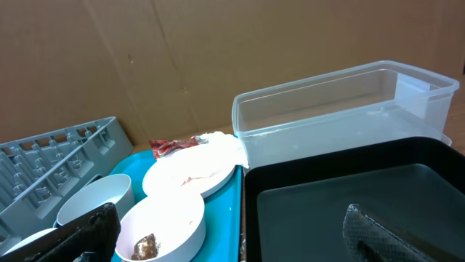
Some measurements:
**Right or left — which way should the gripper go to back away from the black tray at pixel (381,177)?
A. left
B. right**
A. left

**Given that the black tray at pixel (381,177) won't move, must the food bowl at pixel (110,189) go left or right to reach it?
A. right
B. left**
A. right

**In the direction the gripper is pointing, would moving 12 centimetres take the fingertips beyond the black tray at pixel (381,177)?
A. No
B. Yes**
A. No

